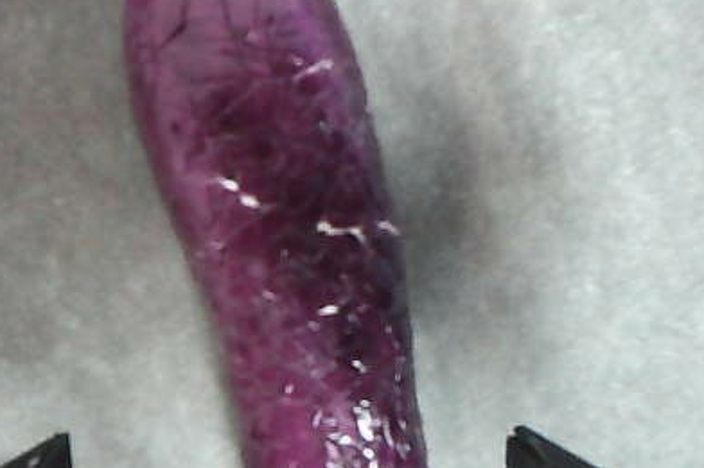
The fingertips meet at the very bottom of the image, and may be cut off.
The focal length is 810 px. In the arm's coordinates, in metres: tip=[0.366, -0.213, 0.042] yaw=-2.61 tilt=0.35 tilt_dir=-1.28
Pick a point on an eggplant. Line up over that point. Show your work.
Eggplant: pixel (306, 345)
Going straight down, the gripper lands at: (289, 457)
Gap right in the picture ≈ 0.002 m
Gap up in the picture ≈ 0.020 m
Picture right, in the arm's axes = (cos(yaw), sin(yaw)) = (cos(-2.61), sin(-2.61)) = (-0.862, -0.507)
Picture up, in the arm's axes = (-sin(yaw), cos(yaw)) = (0.507, -0.862)
Move = gap right · picture right + gap up · picture up = 0.002 · (-0.862, -0.507) + 0.020 · (0.507, -0.862) = (0.008, -0.018) m
New position = tip + move = (0.366, -0.213) + (0.008, -0.018) = (0.374, -0.231) m
Distance to move = √(0.008² + (-0.018)²) = 0.01970 m
Lined up to begin with (within 0.02 m)? 0.01970 < 0.02, so yes
